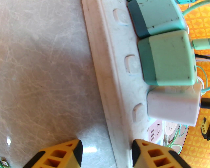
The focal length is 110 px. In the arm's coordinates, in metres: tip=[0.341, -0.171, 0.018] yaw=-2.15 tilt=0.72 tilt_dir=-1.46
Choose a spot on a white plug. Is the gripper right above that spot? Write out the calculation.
White plug: pixel (173, 106)
Where the gripper would land: (92, 134)
Offset right in the image: about 0.041 m
Offset up in the image: about 0.030 m
Image right, in the arm's axes = (cos(yaw), sin(yaw)) = (cos(-2.15), sin(-2.15)) = (-0.547, -0.837)
Image up, in the arm's axes = (-sin(yaw), cos(yaw)) = (0.837, -0.547)
Move = offset right * image right + offset up * image up = 0.041 * (-0.547, -0.837) + 0.030 * (0.837, -0.547) = (0.003, -0.051) m
New position = tip + move = (0.341, -0.171) + (0.003, -0.051) = (0.344, -0.222) m
Distance to move = sqrt(0.003^2 + (-0.051)^2) = 0.051 m
Lined up (within 0.02 m)? 0.051 >= 0.02, so no
